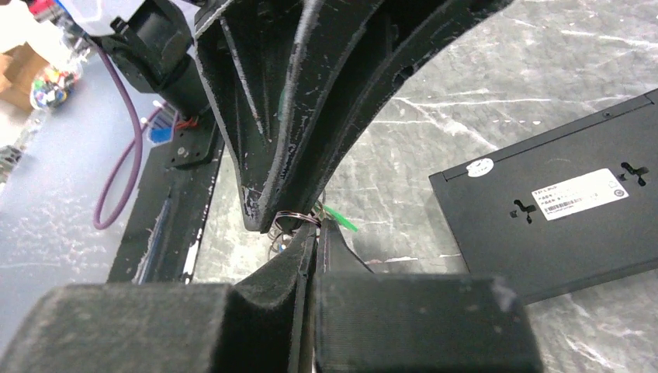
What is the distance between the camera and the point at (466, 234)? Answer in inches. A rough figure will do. The point at (466, 234) sits about 9 inches away.
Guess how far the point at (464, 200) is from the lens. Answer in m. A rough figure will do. 0.23 meters or so.
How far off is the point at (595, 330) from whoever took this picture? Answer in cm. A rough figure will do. 19 centimeters, roughly.
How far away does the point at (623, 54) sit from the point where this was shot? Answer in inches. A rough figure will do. About 10 inches from the camera.
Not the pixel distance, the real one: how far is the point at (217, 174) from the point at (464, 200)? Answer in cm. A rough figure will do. I get 28 centimeters.
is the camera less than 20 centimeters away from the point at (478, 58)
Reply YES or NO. NO
